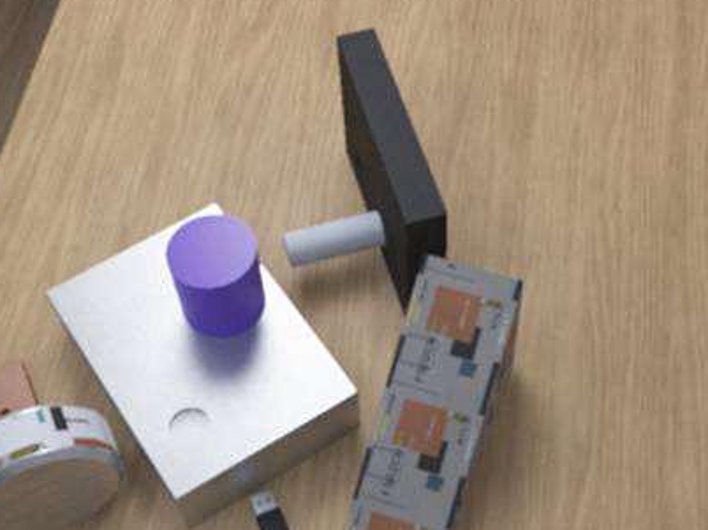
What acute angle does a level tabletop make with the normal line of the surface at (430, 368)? 60°
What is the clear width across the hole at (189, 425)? 2.2 cm
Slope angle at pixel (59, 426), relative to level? 30°
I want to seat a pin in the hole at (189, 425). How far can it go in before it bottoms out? 0.4 cm
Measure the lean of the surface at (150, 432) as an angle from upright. 90°
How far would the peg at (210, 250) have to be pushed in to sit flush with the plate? 5.2 cm
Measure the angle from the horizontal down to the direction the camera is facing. 55°
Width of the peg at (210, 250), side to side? 5.0 cm
